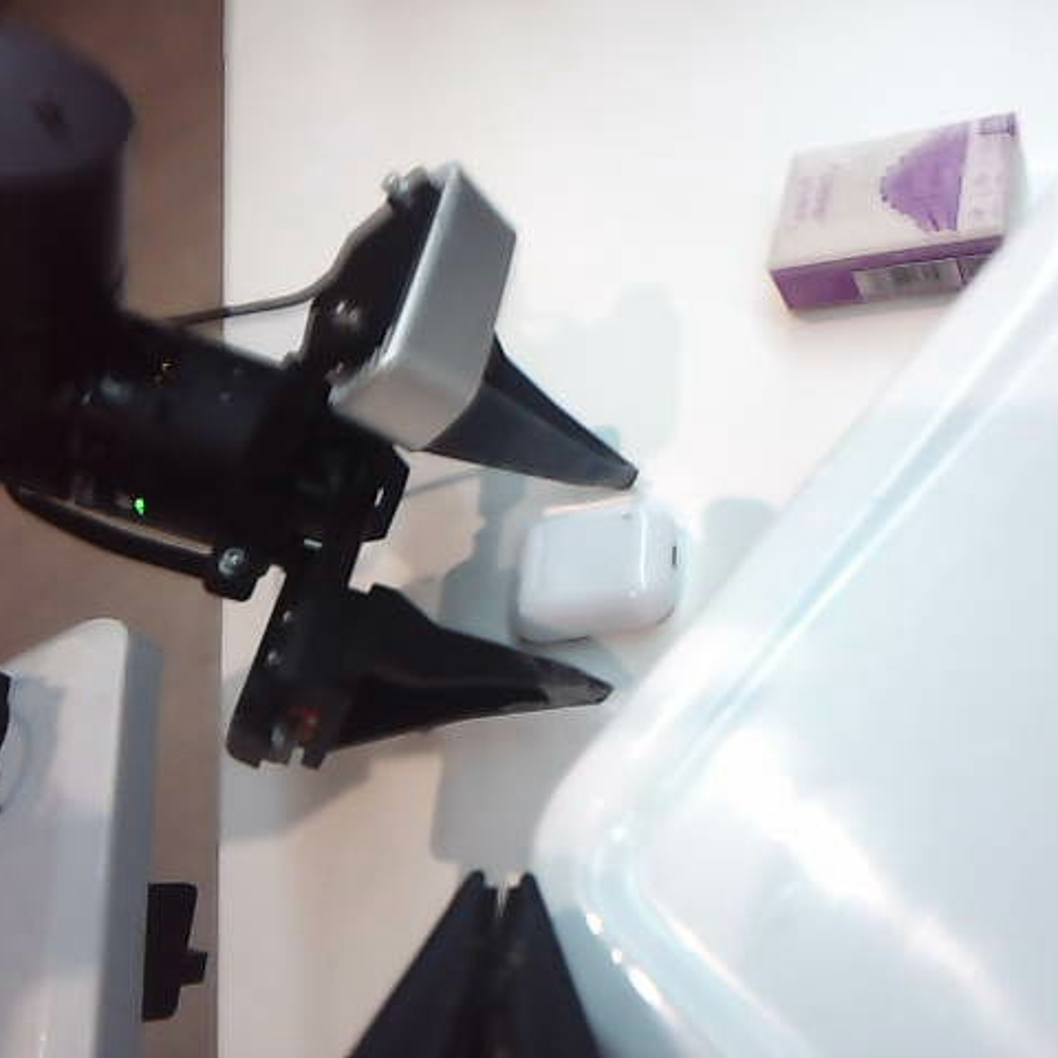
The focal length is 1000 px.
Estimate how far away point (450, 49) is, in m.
0.582
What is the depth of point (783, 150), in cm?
40.4
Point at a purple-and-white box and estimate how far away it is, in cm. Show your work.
Pixel: (898, 214)
Edge pixels: (773, 241), (1012, 195)
Apparent span = sqrt((1012 - 773)^2 + (241 - 195)^2) = 243 px
Real span ≈ 7.4 cm
Depth = focal length * real span / apparent span = 1000 * 7.4 / 243 = 30.5 cm
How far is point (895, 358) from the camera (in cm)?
32.5
